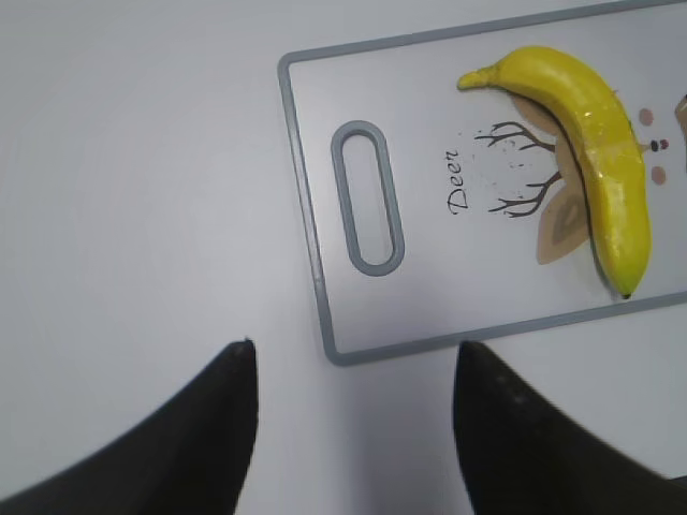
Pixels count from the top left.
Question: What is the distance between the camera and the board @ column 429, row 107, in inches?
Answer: 15.1 in.

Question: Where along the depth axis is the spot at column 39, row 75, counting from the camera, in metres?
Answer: 0.386 m.

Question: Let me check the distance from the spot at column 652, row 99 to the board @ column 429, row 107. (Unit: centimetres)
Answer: 15.9 cm.

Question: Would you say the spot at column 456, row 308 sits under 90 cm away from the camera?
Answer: Yes.

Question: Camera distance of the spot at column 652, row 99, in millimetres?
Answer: 382 mm.

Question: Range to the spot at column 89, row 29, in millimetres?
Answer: 388 mm.

